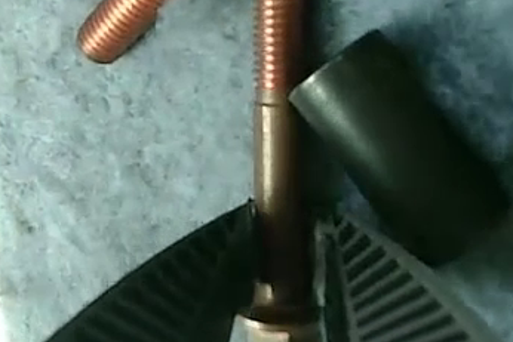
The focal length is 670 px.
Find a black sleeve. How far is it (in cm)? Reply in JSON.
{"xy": [401, 147], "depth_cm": 10.1}
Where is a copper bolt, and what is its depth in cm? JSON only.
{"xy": [280, 73], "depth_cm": 11.4}
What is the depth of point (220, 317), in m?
0.107
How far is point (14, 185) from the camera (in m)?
0.157
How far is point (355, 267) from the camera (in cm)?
10.6
